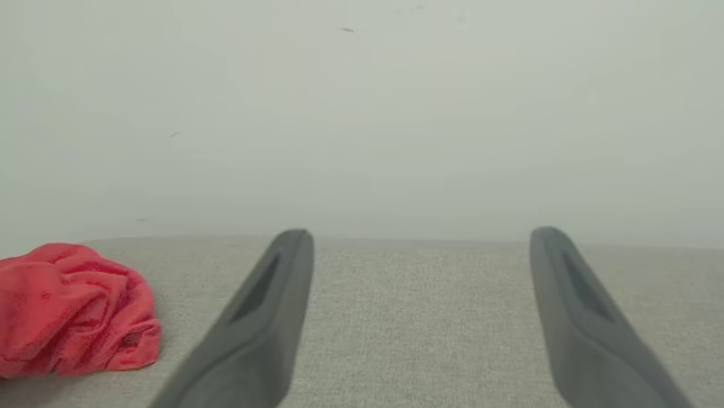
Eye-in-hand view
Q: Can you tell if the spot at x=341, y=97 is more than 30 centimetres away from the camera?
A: Yep.
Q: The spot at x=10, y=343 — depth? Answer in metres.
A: 0.301 metres.
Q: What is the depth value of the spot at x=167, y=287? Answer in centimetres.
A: 43.6 centimetres.
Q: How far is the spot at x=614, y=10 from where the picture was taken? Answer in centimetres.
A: 53.1 centimetres.
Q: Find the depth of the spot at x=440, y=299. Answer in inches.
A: 15.3 inches.
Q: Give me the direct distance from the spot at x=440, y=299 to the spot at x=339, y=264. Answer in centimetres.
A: 9.9 centimetres.
